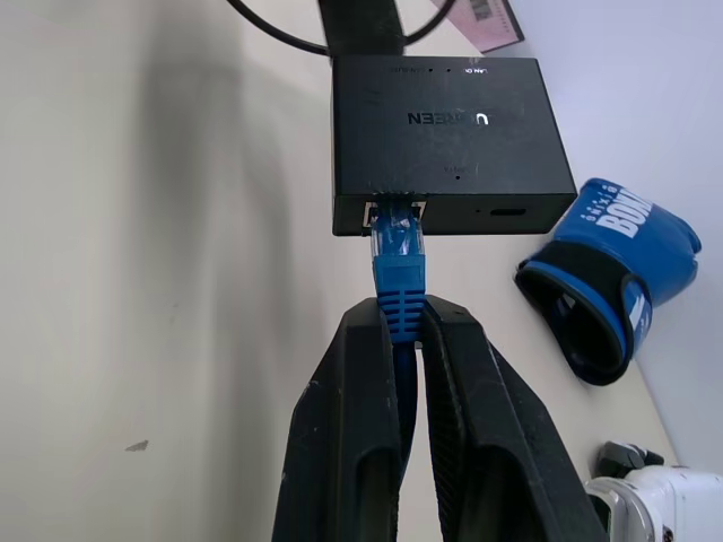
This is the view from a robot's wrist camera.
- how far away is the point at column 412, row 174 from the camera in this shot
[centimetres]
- Roughly 10.3 centimetres
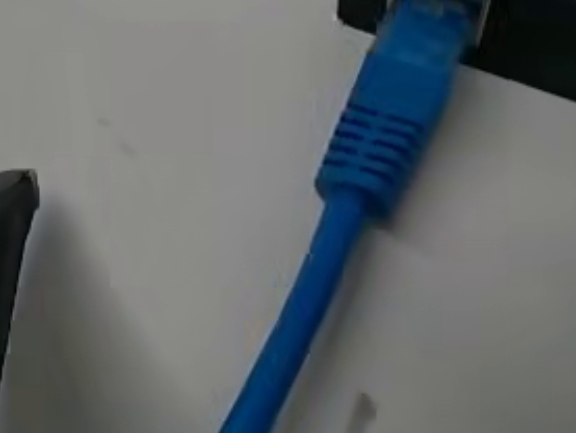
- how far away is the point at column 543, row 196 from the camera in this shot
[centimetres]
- Roughly 11.1 centimetres
